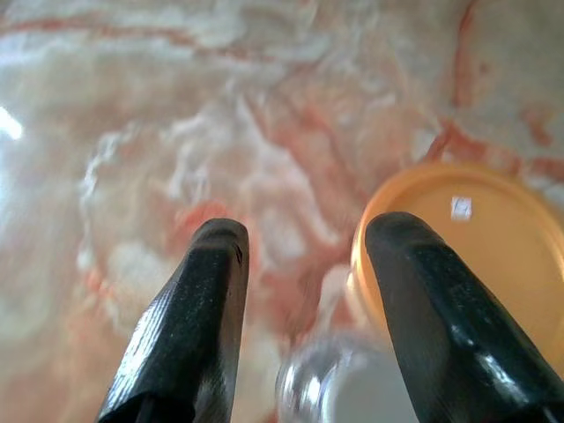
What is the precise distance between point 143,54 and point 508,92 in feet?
1.09

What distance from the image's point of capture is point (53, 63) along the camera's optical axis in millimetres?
307

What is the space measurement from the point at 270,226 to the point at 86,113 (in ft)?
0.59

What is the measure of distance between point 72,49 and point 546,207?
38.4cm

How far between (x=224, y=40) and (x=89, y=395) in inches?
11.65

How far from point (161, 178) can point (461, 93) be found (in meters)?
0.27

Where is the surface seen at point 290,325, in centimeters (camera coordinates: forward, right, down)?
(22.5, 0.2, 7.4)

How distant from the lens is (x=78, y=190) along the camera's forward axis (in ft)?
0.85

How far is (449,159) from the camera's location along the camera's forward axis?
286mm

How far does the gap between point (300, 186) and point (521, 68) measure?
25.1 centimetres

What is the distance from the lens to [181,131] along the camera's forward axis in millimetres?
284

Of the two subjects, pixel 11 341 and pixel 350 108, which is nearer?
pixel 11 341

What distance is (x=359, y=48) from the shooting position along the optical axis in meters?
0.33

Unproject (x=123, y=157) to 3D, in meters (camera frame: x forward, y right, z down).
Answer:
(0.272, -0.125, -0.040)

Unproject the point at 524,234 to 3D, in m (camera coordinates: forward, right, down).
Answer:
(0.202, 0.136, 0.015)

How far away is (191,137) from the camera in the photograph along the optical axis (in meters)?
0.28

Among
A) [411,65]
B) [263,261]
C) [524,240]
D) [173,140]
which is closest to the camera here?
[524,240]

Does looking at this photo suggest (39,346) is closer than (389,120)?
Yes

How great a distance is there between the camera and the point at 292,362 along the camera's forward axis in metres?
0.22

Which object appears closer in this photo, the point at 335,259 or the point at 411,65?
the point at 335,259

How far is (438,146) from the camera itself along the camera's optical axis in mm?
290

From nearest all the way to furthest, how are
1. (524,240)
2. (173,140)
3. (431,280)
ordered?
(431,280), (524,240), (173,140)

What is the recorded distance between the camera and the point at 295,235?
0.25m
